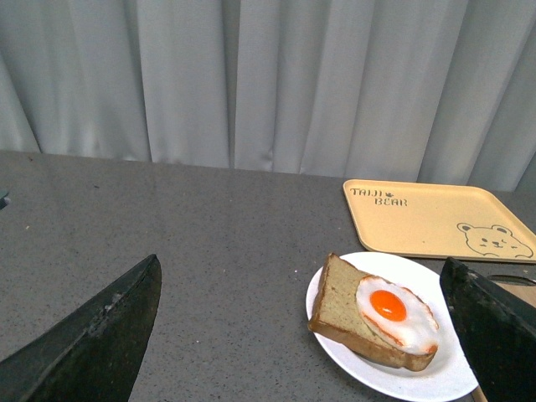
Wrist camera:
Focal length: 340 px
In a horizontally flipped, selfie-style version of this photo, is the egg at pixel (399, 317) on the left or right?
left

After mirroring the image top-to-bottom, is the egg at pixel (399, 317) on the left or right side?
right

